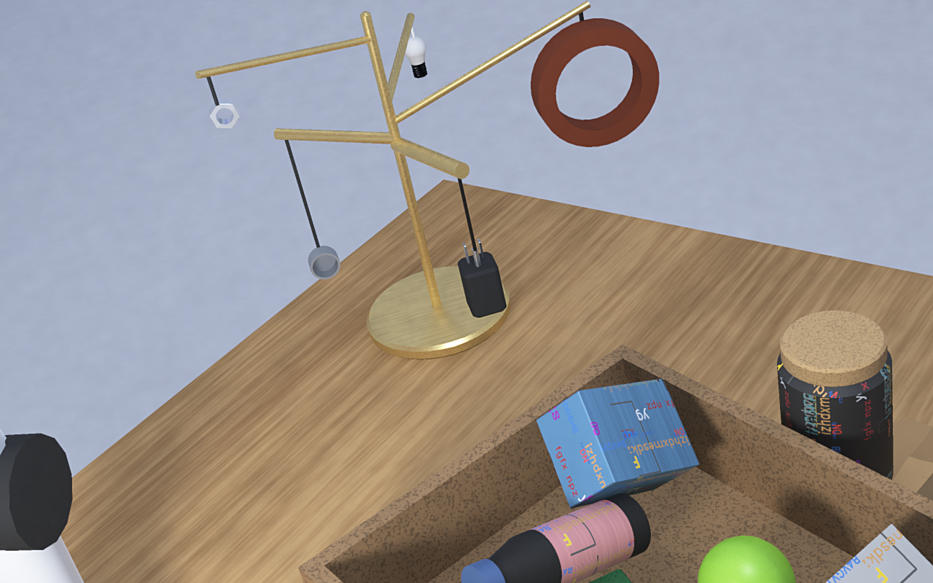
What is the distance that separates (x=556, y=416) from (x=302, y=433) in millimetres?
301

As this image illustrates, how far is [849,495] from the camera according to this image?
2.703 ft

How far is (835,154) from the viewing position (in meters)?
2.482

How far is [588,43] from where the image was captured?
1.059m

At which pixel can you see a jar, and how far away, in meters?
(839, 386), 0.836 meters

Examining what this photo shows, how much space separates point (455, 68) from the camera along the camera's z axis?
10.419 ft

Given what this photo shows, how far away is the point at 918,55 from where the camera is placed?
9.067 ft

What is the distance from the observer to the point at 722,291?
1137 millimetres

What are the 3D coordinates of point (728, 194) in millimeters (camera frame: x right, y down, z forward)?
(497, -183, 2435)

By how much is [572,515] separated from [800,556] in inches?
6.35

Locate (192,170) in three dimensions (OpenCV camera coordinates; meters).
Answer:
(-0.634, -0.280, 2.976)

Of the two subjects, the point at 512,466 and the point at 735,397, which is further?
the point at 735,397

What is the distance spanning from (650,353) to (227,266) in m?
1.624

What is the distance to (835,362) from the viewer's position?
2.739 ft

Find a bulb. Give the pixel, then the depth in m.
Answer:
(417, 56), 1.222 m

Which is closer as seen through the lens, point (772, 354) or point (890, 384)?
point (890, 384)

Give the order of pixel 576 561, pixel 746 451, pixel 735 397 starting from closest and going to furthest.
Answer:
1. pixel 576 561
2. pixel 746 451
3. pixel 735 397

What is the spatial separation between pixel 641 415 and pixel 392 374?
321mm

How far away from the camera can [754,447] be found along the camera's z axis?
881mm
